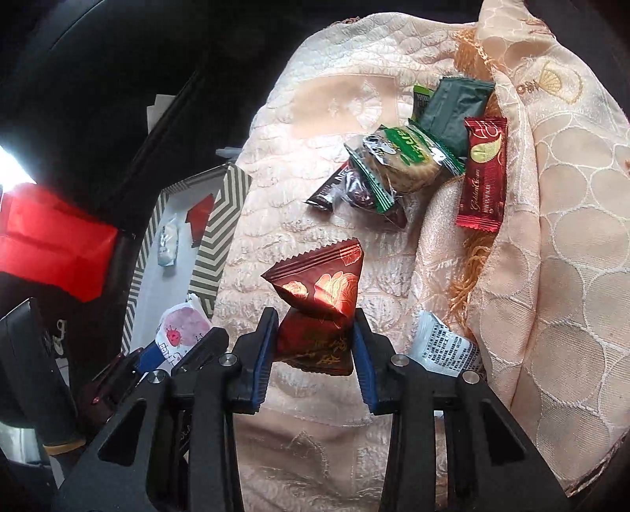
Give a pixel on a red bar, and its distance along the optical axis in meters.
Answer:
[482, 173], 0.119 meters

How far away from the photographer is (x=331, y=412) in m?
0.142

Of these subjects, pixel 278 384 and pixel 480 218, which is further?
pixel 278 384

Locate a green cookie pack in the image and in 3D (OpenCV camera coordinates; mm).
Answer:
(402, 158), at (57, -63, 137)

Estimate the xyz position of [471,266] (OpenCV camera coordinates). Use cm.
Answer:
(10.3, 0.6, 13.2)

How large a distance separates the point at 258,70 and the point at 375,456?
839 millimetres

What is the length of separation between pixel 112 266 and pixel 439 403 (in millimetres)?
527

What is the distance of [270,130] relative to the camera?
28.1 centimetres

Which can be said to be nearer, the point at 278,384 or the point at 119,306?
the point at 278,384

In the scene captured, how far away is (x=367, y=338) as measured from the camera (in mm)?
93

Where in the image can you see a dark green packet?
[453,106]

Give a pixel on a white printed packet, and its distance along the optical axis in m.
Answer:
(445, 351), 0.111 m

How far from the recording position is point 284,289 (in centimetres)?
10.6

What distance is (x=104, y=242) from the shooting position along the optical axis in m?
0.330

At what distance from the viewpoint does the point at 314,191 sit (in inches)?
8.55

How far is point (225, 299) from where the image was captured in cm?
22.8

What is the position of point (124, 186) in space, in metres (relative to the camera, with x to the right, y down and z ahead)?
(-0.332, -0.126, 0.322)

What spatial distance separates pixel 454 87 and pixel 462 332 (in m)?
0.183

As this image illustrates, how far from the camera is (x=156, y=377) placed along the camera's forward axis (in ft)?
0.210

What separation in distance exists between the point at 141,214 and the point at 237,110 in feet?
1.164

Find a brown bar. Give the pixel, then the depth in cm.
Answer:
(327, 193), 20.4 cm

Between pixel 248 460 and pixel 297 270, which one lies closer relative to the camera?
pixel 297 270
